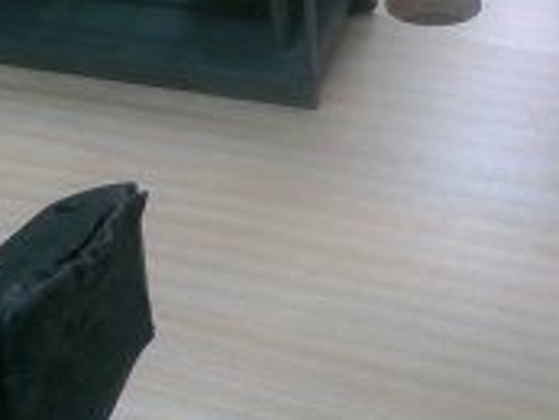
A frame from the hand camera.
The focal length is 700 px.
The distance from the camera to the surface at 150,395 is 20 centimetres.
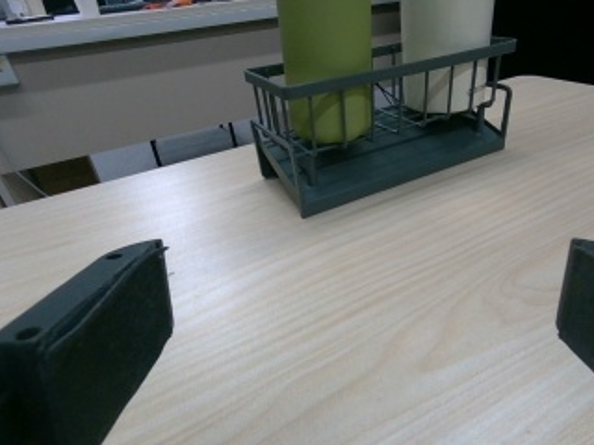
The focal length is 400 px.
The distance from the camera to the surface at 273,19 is 150 centimetres.
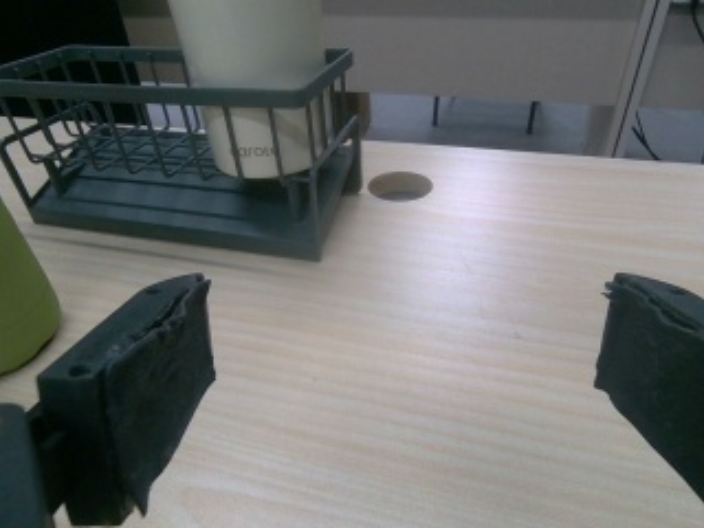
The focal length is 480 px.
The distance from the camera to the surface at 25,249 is 24 centimetres.
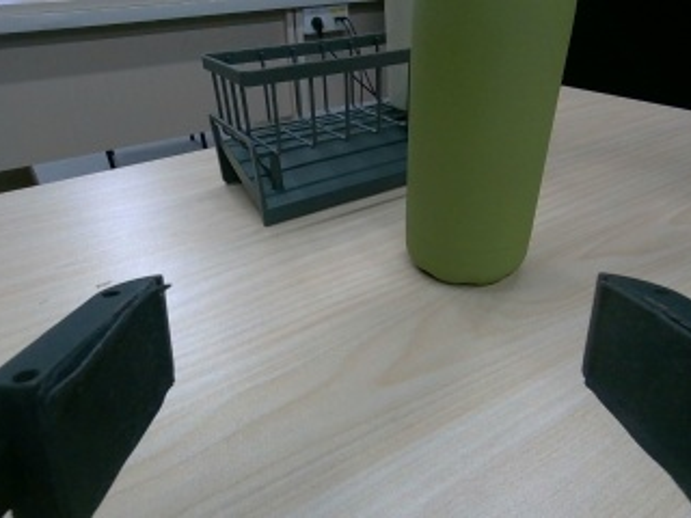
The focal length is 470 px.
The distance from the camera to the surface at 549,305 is 24 centimetres.
